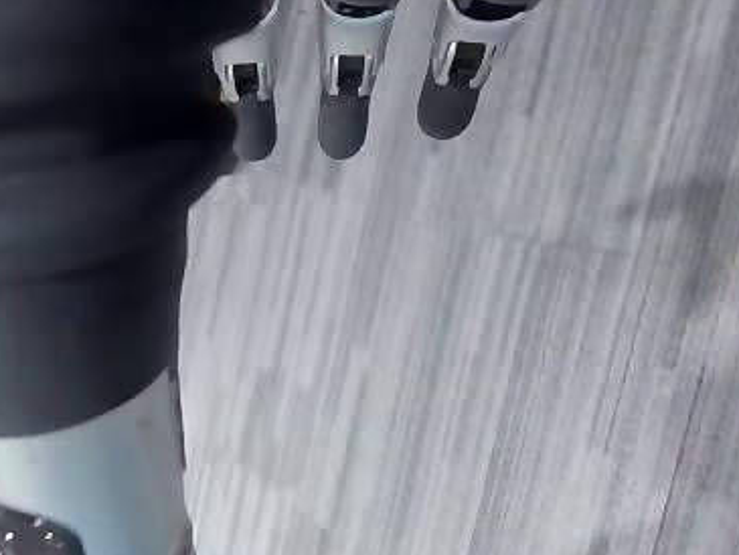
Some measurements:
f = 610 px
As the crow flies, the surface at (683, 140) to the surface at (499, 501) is 40.7 cm.
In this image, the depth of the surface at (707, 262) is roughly 60.0 cm.
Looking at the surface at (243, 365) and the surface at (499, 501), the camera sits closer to the surface at (499, 501).
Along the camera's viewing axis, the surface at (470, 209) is 77.2 cm out.
